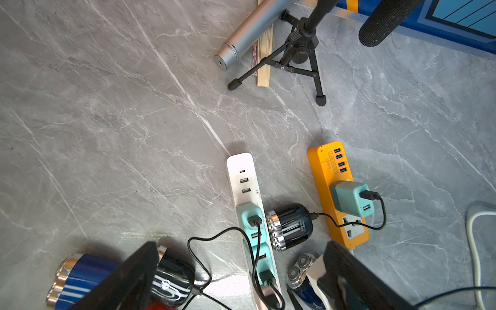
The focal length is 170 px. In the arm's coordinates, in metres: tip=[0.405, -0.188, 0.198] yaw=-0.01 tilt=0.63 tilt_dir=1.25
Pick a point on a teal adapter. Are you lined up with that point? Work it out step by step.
Teal adapter: pixel (350, 203)
Where the gripper would land if lowered vertically: (217, 202)
Error right in the picture ≈ 0.178 m
Error up in the picture ≈ 0.001 m
Picture right, in the arm's axes = (cos(yaw), sin(yaw)) = (cos(-0.01), sin(-0.01)) = (1.000, -0.010)
Picture up, in the arm's axes = (-sin(yaw), cos(yaw)) = (0.010, 1.000)
Move = error right * picture right + error up * picture up = 0.178 * (1.000, -0.010) + 0.001 * (0.010, 1.000) = (0.178, -0.001) m
New position = tip + move = (0.405, -0.188) + (0.178, -0.001) = (0.583, -0.189) m
Distance to move = sqrt(0.178^2 + (-0.001)^2) = 0.178 m
Lined up (within 0.02 m)? 0.178 >= 0.02, so no
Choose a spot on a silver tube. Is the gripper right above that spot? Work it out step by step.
Silver tube: pixel (269, 10)
Where the gripper would land if lowered vertically: (217, 202)
Error right in the picture ≈ 0.075 m
Error up in the picture ≈ 0.282 m
Picture right, in the arm's axes = (cos(yaw), sin(yaw)) = (cos(-0.01), sin(-0.01)) = (1.000, -0.010)
Picture up, in the arm's axes = (-sin(yaw), cos(yaw)) = (0.010, 1.000)
Move = error right * picture right + error up * picture up = 0.075 * (1.000, -0.010) + 0.282 * (0.010, 1.000) = (0.078, 0.281) m
New position = tip + move = (0.405, -0.188) + (0.078, 0.281) = (0.483, 0.093) m
Distance to move = sqrt(0.078^2 + 0.281^2) = 0.292 m
Lined up (within 0.02 m)? 0.292 >= 0.02, so no
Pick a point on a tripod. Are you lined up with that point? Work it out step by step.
Tripod: pixel (300, 44)
Where the gripper would land if lowered vertically: (217, 202)
Error right in the picture ≈ 0.100 m
Error up in the picture ≈ 0.198 m
Picture right, in the arm's axes = (cos(yaw), sin(yaw)) = (cos(-0.01), sin(-0.01)) = (1.000, -0.010)
Picture up, in the arm's axes = (-sin(yaw), cos(yaw)) = (0.010, 1.000)
Move = error right * picture right + error up * picture up = 0.100 * (1.000, -0.010) + 0.198 * (0.010, 1.000) = (0.102, 0.197) m
New position = tip + move = (0.405, -0.188) + (0.102, 0.197) = (0.507, 0.009) m
Distance to move = sqrt(0.102^2 + 0.197^2) = 0.222 m
Lined up (within 0.02 m)? 0.222 >= 0.02, so no
